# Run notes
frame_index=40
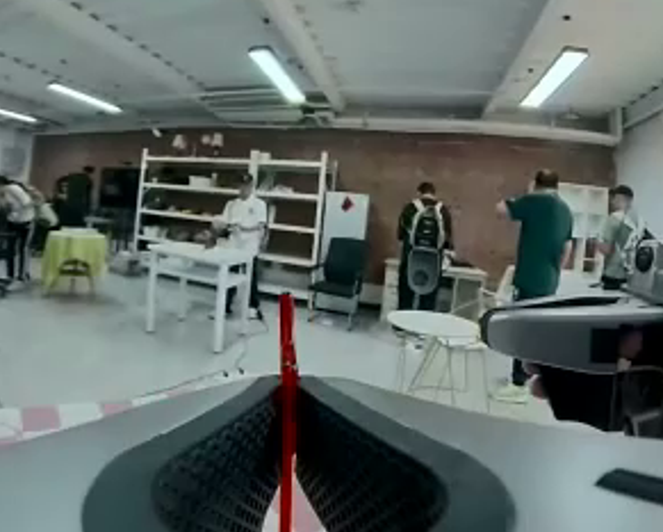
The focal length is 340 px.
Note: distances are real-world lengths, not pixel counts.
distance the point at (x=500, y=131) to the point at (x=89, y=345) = 16 ft
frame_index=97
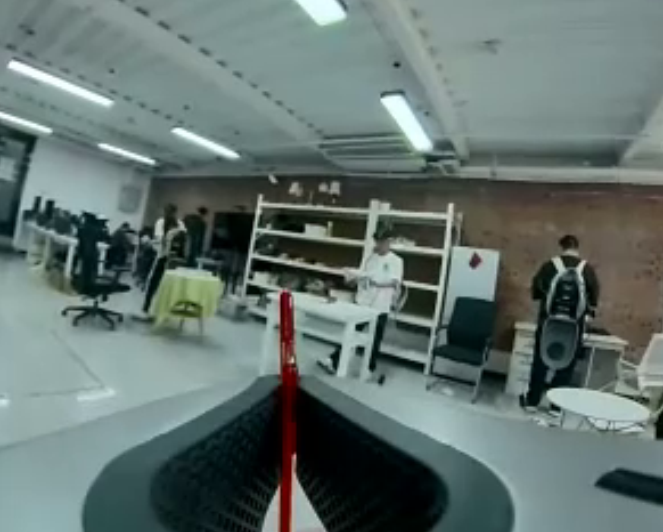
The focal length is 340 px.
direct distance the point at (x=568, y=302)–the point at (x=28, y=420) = 13 ft
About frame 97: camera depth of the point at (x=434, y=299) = 14 ft
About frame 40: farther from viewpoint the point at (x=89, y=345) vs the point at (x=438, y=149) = The point at (x=438, y=149)
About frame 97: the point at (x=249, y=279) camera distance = 18 ft
